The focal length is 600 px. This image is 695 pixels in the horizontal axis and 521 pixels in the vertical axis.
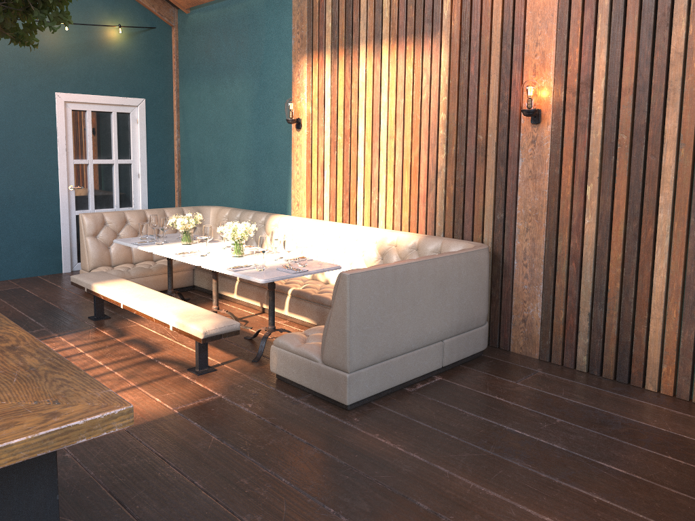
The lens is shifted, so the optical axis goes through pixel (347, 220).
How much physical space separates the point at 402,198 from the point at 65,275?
174 inches

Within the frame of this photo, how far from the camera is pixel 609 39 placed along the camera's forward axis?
4.09 m

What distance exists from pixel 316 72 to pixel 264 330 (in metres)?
2.76

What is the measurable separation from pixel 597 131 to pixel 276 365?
2.73 m

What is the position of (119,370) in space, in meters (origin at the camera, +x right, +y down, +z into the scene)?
(-1.61, 1.07, 4.25)

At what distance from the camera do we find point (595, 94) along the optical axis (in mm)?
4147

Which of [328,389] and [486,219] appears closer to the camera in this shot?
[328,389]

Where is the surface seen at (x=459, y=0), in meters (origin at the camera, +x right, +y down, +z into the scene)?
(0.91, -1.78, 4.87)

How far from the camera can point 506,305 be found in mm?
4766

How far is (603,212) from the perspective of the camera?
13.7 ft

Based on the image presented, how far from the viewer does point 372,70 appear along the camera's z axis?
5.61 meters

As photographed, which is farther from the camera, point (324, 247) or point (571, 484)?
point (324, 247)

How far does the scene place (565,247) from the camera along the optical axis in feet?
14.4

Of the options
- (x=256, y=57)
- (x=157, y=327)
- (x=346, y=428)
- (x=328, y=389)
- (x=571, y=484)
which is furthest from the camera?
(x=256, y=57)

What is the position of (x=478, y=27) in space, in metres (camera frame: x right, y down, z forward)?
(1.04, -1.53, 4.77)

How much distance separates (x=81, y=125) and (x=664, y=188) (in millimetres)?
6571

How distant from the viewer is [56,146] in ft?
23.9

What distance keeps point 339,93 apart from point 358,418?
11.2 ft

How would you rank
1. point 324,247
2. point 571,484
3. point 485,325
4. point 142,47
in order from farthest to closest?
point 142,47 > point 324,247 > point 485,325 > point 571,484

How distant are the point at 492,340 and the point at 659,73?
233cm

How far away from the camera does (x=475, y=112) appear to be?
191 inches

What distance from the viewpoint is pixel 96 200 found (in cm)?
774

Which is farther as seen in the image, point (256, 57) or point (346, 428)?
point (256, 57)
